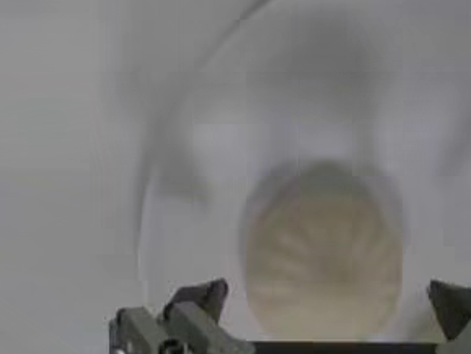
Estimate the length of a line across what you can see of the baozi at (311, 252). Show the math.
Real span: about 8.0 cm
Edges: (246, 252), (401, 252)
Span in pixels = 401 - 246 = 155 px
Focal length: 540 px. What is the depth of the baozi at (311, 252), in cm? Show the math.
Distance from the camera = focal length * real span / span in pixels = 540 * 8.0 / 155 = 27.9 cm
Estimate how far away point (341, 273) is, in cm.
25.5
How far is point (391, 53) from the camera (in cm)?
27.6
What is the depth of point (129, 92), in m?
0.277
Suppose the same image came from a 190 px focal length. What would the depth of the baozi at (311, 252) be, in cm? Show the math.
Distance from the camera = focal length * real span / span in pixels = 190 * 8.0 / 155 = 9.8 cm
